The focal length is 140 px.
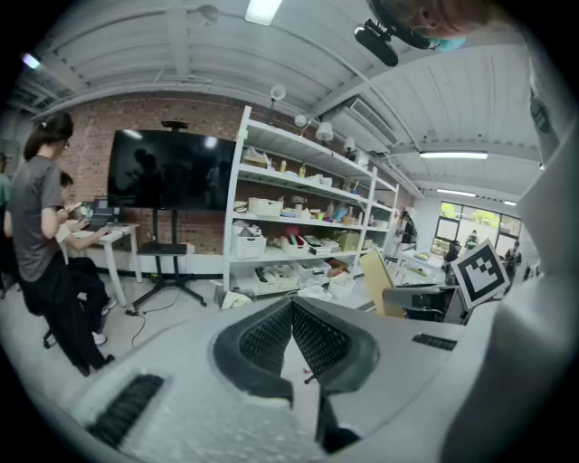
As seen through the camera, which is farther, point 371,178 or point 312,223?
point 371,178

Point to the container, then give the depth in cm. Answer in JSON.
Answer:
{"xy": [377, 280], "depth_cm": 23.5}

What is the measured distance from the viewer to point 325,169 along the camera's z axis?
2161mm

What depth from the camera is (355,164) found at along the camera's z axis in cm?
167.1

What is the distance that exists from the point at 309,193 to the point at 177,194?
1.832 metres

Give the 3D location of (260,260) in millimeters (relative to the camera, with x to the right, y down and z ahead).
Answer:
(-300, 306, 1363)

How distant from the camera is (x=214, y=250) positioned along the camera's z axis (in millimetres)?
1763

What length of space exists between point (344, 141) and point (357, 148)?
0.368 m

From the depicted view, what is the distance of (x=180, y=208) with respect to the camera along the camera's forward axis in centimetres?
126.8

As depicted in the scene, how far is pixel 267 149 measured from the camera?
5.483 ft

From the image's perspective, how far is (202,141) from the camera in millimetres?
1183

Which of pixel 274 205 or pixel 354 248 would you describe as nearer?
pixel 274 205

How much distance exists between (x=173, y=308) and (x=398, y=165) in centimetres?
573.4

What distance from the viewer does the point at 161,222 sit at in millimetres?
1368

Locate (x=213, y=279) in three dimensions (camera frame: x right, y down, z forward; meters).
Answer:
(-1.126, 0.732, 1.837)

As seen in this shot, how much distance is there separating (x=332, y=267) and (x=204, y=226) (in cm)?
201.0

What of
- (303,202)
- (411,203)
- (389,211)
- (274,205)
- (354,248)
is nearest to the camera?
(274,205)

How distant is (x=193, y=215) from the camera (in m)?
1.536
